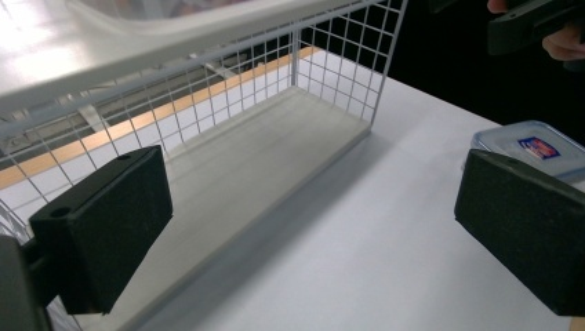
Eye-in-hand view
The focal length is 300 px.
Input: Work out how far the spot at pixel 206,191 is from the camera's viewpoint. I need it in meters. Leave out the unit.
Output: 0.327
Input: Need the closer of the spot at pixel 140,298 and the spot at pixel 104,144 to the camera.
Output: spot at pixel 140,298
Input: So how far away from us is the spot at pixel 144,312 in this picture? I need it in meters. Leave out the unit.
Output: 0.239
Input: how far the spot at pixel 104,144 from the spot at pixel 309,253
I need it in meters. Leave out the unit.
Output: 0.314
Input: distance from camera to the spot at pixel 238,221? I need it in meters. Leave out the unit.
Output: 0.302
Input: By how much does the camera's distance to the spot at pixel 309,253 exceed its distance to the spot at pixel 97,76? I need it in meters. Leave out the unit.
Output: 0.162
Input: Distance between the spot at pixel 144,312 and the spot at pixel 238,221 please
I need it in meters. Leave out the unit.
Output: 0.109
